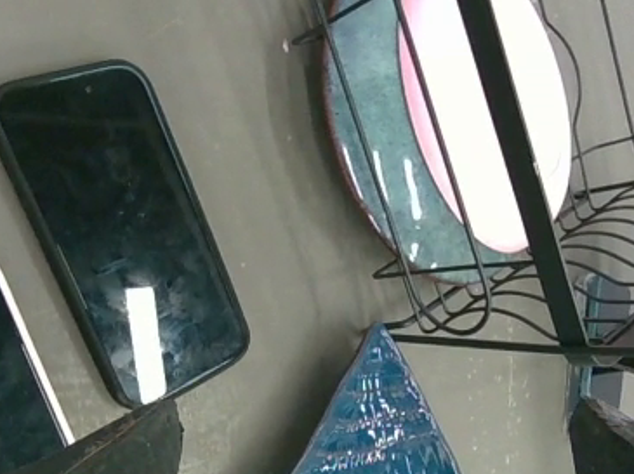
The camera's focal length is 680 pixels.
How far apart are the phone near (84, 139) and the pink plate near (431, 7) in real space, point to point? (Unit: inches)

8.3

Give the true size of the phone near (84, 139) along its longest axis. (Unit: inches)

5.9

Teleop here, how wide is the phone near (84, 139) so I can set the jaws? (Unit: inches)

3.0

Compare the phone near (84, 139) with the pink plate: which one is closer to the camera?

phone

